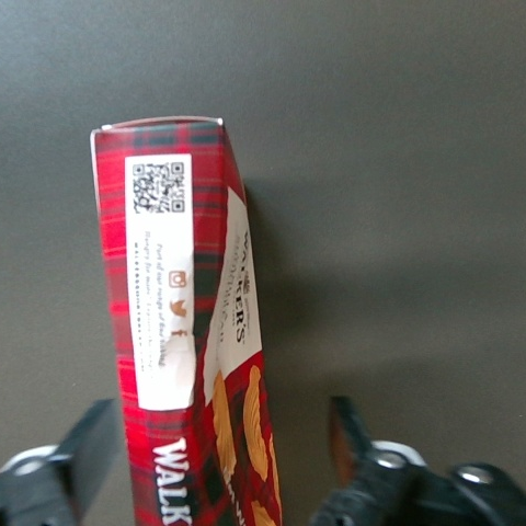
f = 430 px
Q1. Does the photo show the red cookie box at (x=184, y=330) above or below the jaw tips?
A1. Above.

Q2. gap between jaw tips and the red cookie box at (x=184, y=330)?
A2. 0.061m.

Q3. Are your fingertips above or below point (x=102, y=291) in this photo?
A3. Below.

